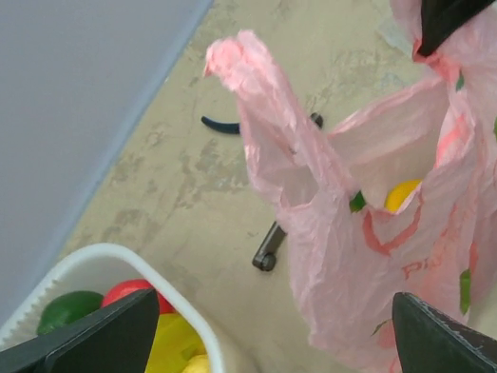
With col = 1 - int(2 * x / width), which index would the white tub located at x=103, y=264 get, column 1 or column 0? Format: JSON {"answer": "column 1"}
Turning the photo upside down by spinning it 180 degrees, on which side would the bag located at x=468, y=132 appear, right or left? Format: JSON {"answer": "left"}
